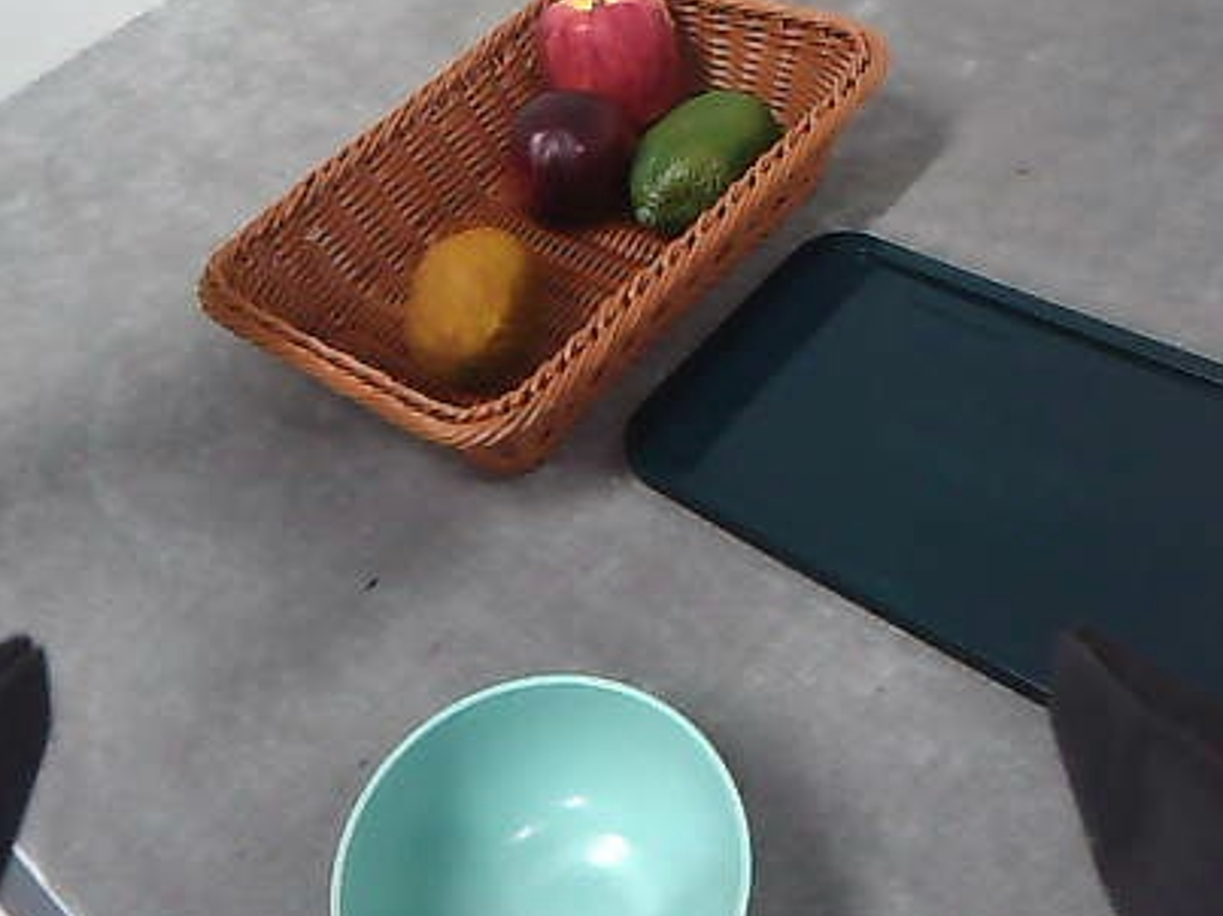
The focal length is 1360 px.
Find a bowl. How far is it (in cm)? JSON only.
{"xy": [538, 887], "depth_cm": 42.8}
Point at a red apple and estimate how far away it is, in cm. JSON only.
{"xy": [608, 40], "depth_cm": 64.3}
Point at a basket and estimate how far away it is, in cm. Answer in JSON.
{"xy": [344, 277], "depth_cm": 64.1}
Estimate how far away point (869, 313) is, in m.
0.58
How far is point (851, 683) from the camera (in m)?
0.47
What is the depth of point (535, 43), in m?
0.68
